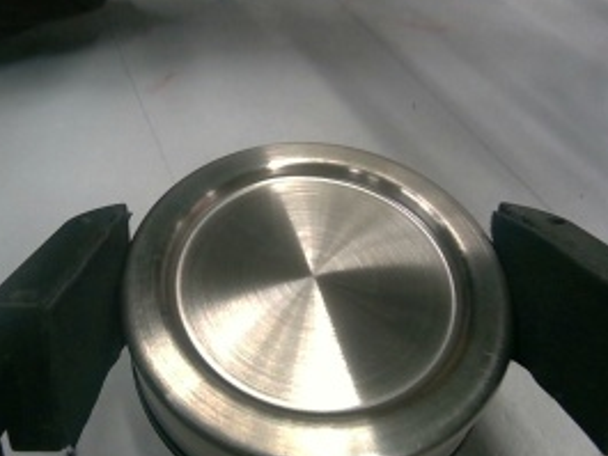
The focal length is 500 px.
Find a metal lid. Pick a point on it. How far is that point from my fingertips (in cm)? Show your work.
Where the fingertips would meet: at (304, 234), depth ≈ 11.2 cm
Metal lid: at (317, 315), depth ≈ 7.7 cm
Ahead = object depth − fingertip depth = 7.7 − 11.2 = -3.5 cm
Right of the fingertips ≈ -0.1 cm
Down from the fingertips ≈ 1.0 cm
Distance = √(ahead² + right² + down²) = √((-3.5)² + (-0.1)² + 1.0²) = 3.6 cm
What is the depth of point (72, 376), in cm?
6.8
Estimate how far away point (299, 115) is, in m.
0.168
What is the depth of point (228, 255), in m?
0.084
